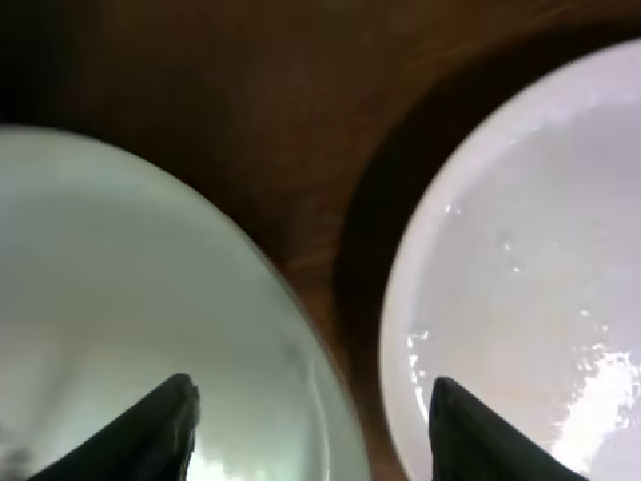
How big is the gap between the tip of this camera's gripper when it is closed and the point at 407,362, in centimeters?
6.5

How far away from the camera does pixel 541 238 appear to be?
0.509 ft

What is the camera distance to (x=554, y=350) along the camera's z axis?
0.16m

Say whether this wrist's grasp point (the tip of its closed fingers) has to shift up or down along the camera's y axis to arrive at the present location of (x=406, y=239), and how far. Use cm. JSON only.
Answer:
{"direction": "up", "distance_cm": 3.5}

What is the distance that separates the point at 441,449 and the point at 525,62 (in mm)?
133

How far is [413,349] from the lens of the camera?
0.15 metres

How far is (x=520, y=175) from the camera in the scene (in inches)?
6.05

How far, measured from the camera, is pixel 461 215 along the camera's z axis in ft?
0.50

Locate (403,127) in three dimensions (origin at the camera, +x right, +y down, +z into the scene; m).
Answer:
(0.030, -0.040, 0.154)

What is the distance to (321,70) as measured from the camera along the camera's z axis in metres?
0.15

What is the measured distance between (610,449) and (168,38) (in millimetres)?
219

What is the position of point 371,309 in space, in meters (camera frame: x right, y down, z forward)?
(0.018, 0.025, 0.157)

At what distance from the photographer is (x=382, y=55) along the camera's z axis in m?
0.15

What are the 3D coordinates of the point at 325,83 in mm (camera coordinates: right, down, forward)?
(2, -56, 154)

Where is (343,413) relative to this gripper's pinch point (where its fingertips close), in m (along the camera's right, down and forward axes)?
(0.011, 0.027, 0.059)

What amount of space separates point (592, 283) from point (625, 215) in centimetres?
2.7

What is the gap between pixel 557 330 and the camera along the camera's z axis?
0.16 meters

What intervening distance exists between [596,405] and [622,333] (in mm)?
28

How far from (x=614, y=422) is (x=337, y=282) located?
0.11 m

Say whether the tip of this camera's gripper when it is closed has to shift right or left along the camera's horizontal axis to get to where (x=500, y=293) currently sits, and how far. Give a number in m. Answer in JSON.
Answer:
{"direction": "right", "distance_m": 0.067}

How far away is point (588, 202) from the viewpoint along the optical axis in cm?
15.4

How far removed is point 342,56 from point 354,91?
1.3 centimetres
